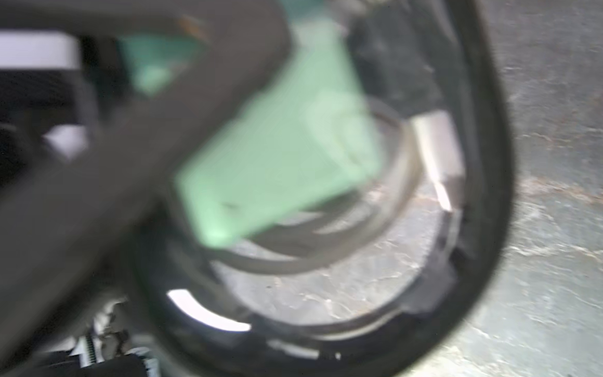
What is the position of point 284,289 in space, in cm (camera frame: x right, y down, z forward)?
(-0.3, 1.9, 7.3)

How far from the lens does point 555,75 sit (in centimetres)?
20.3

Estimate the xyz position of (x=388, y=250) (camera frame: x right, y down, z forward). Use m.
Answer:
(0.018, 0.012, 0.070)

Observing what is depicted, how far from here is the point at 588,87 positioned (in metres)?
0.192

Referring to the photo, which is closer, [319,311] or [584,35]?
[319,311]

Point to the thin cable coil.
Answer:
(318,261)

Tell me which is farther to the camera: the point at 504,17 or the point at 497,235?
the point at 504,17

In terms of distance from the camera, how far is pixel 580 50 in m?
0.196

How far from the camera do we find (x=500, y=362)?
0.693 ft

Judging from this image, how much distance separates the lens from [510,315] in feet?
0.688

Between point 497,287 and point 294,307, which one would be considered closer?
point 294,307

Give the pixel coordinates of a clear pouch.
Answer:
(483,127)

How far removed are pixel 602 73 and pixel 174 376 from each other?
0.442 meters

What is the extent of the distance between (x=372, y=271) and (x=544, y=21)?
0.758 feet

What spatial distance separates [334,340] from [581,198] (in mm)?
203

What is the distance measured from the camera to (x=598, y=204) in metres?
0.186

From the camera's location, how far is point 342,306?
0.228 feet

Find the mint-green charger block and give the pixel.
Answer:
[280, 150]

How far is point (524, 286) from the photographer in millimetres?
206
